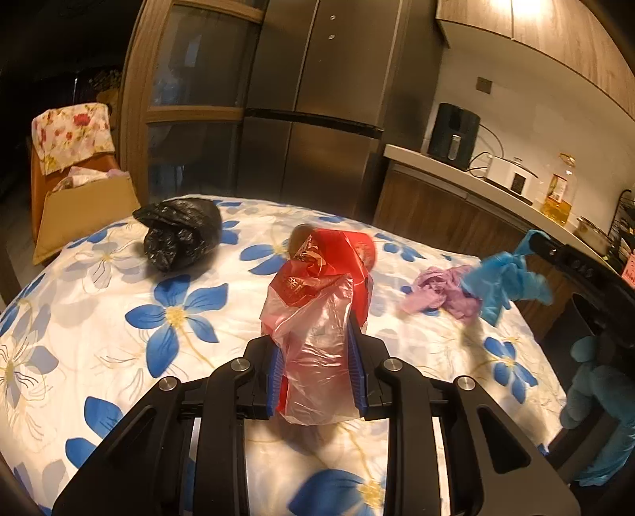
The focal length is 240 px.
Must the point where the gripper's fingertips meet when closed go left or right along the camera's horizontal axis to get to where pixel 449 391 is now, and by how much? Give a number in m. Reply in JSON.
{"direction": "right", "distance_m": 0.045}

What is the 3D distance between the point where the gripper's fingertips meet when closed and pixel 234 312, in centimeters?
10.8

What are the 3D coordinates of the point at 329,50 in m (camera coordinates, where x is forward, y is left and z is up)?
(0.670, -0.050, 0.788)

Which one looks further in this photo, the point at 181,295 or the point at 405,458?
the point at 181,295

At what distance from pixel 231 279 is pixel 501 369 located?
319mm

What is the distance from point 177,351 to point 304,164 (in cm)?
89.3

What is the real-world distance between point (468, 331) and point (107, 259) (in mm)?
434

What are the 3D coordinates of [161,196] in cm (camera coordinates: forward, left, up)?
(99.0, 74.6, 30.8)

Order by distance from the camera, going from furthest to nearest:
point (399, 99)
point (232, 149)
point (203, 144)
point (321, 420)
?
point (232, 149)
point (203, 144)
point (399, 99)
point (321, 420)

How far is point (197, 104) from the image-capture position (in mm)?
900

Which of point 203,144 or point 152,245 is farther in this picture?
point 203,144

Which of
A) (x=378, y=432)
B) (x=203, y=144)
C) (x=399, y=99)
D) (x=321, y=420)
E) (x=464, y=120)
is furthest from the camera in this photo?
(x=203, y=144)

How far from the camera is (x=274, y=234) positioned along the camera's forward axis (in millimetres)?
352

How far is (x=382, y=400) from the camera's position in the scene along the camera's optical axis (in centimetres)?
6.3

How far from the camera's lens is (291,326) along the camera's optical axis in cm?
10.1

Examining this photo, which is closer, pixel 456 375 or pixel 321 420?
pixel 321 420

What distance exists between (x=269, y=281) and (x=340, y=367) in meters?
0.176

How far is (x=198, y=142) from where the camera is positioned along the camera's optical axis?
1.008 m

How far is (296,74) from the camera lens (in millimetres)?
788

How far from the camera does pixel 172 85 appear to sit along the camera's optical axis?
0.733 meters

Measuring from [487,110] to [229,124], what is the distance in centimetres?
140.3

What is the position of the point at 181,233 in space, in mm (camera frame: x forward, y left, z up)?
(206, 127, 24)

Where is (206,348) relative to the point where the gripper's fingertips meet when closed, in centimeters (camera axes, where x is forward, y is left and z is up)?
(3.6, 8.3, -3.3)

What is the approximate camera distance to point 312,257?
0.433 ft

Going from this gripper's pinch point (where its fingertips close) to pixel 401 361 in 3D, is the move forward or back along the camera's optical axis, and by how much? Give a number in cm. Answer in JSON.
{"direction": "back", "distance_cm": 5.5}

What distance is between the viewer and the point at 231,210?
16.34 inches

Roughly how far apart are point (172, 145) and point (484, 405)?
1.244 m
